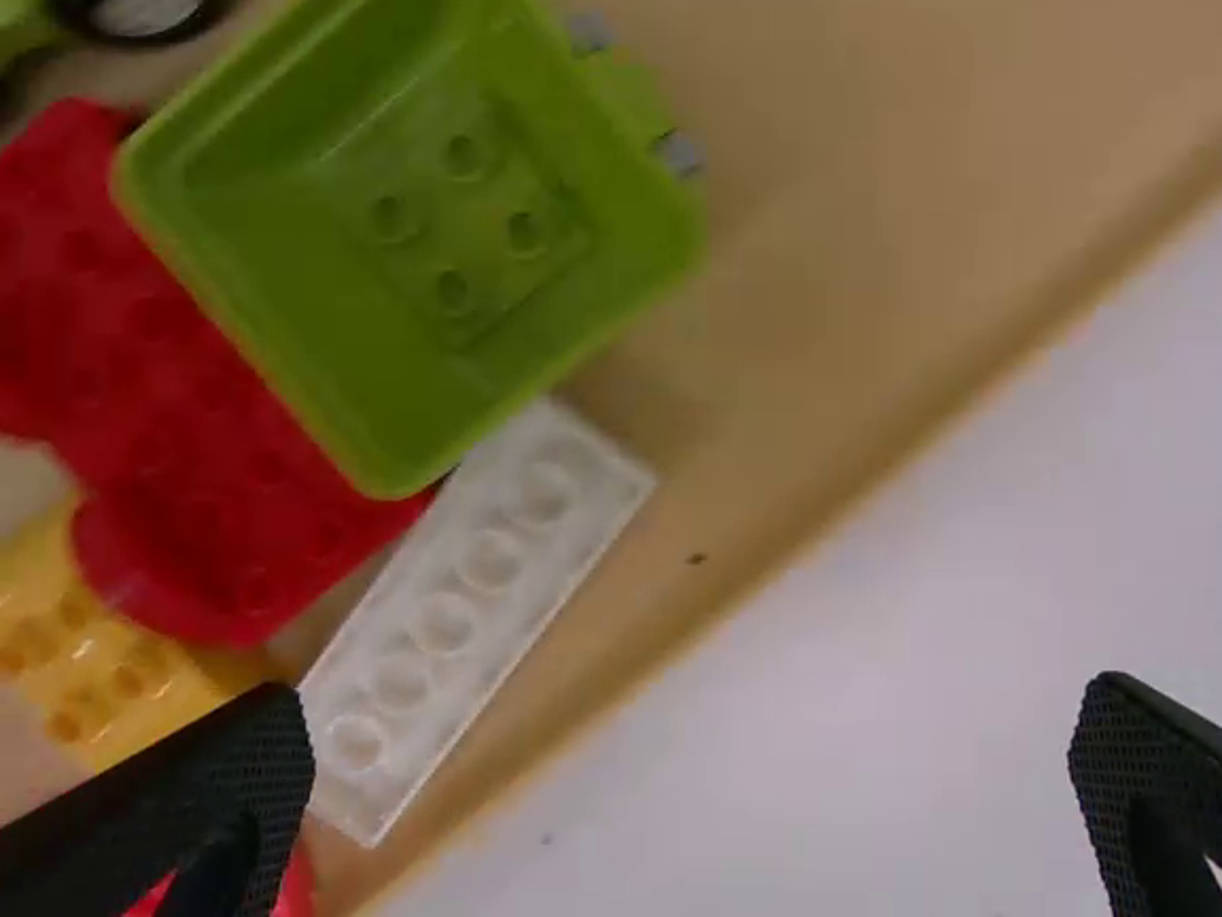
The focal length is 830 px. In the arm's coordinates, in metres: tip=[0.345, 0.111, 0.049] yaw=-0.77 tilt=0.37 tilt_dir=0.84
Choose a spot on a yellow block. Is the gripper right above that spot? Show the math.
Yellow block: pixel (79, 659)
Spot straight below the gripper: (700, 558)
Gap right in the picture ≈ -0.118 m
Gap up in the picture ≈ -0.014 m
Picture right, in the arm's axes = (cos(yaw), sin(yaw)) = (cos(-0.77), sin(-0.77)) = (0.718, -0.696)
Picture up, in the arm's axes = (-sin(yaw), cos(yaw)) = (0.696, 0.718)
Move = gap right × picture right + gap up × picture up = -0.118 × (0.718, -0.696) + (-0.014) × (0.696, 0.718) = (-0.094, 0.072) m
Goal = tip + move = (0.345, 0.111) + (-0.094, 0.072) = (0.251, 0.183) m
Distance to move = √((-0.094)² + 0.072²) = 0.118 m
Lined up (within 0.02 m)? 0.118 ≥ 0.02, so no
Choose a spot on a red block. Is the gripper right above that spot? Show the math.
Red block: pixel (230, 459)
Spot straight below the gripper: (700, 558)
Gap right in the picture ≈ -0.083 m
Gap up in the picture ≈ 0.024 m
Picture right, in the arm's axes = (cos(yaw), sin(yaw)) = (cos(-0.77), sin(-0.77)) = (0.718, -0.696)
Picture up, in the arm's axes = (-sin(yaw), cos(yaw)) = (0.696, 0.718)
Move = gap right × picture right + gap up × picture up = -0.083 × (0.718, -0.696) + 0.024 × (0.696, 0.718) = (-0.043, 0.075) m
Goal = tip + move = (0.345, 0.111) + (-0.043, 0.075) = (0.302, 0.186) m
Distance to move = √((-0.043)² + 0.075²) = 0.086 m
Lined up (within 0.02 m)? 0.086 ≥ 0.02, so no
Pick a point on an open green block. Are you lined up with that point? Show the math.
Open green block: pixel (421, 226)
Spot straight below the gripper: (700, 558)
Gap right in the picture ≈ -0.047 m
Gap up in the picture ≈ 0.064 m
Picture right, in the arm's axes = (cos(yaw), sin(yaw)) = (cos(-0.77), sin(-0.77)) = (0.718, -0.696)
Picture up, in the arm's axes = (-sin(yaw), cos(yaw)) = (0.696, 0.718)
Move = gap right × picture right + gap up × picture up = -0.047 × (0.718, -0.696) + 0.064 × (0.696, 0.718) = (0.011, 0.079) m
Goal = tip + move = (0.345, 0.111) + (0.011, 0.079) = (0.356, 0.190) m
Distance to move = √(0.011² + 0.079²) = 0.080 m
Lined up (within 0.02 m)? 0.080 ≥ 0.02, so no
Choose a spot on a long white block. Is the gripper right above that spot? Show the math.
Long white block: pixel (472, 595)
Spot straight below the gripper: (700, 558)
Gap right in the picture ≈ -0.045 m
Gap up in the picture ≈ -0.004 m
Picture right, in the arm's axes = (cos(yaw), sin(yaw)) = (cos(-0.77), sin(-0.77)) = (0.718, -0.696)
Picture up, in the arm's axes = (-sin(yaw), cos(yaw)) = (0.696, 0.718)
Move = gap right × picture right + gap up × picture up = -0.045 × (0.718, -0.696) + (-0.004) × (0.696, 0.718) = (-0.035, 0.028) m
Goal = tip + move = (0.345, 0.111) + (-0.035, 0.028) = (0.310, 0.139) m
Distance to move = √((-0.035)² + 0.028²) = 0.045 m
Lined up (within 0.02 m)? 0.045 ≥ 0.02, so no
